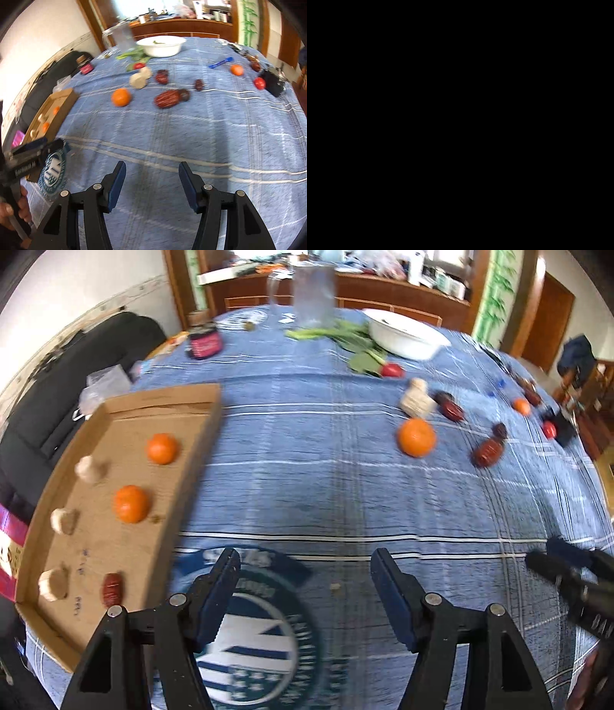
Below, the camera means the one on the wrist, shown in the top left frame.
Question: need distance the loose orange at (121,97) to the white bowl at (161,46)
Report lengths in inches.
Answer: 7.7 in

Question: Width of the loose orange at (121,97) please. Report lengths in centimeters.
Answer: 3.9 cm

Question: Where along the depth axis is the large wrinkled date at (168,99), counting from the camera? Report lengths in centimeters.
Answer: 18.4 cm

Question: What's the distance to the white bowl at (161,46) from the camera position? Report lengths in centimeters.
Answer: 25.9 cm

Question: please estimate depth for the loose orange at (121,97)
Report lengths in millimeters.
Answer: 207 mm

